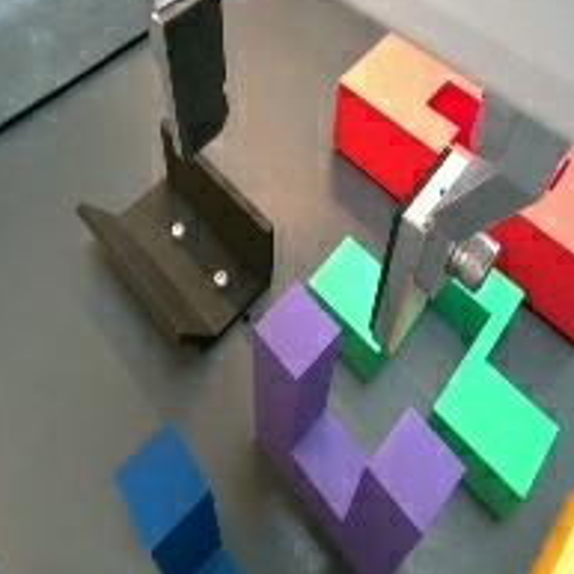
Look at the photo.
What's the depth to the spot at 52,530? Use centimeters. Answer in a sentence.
The distance from the camera to the spot at 52,530 is 26.8 cm.
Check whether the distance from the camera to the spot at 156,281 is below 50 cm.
yes
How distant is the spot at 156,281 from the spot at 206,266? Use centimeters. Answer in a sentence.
In the real scene, the spot at 206,266 and the spot at 156,281 are separated by 4.3 cm, point to point.
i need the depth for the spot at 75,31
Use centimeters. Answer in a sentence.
The camera sees the spot at 75,31 at a depth of 45.4 cm.
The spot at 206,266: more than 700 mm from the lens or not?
no
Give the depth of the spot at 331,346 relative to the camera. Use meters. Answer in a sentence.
From the lens, the spot at 331,346 is about 0.224 m away.
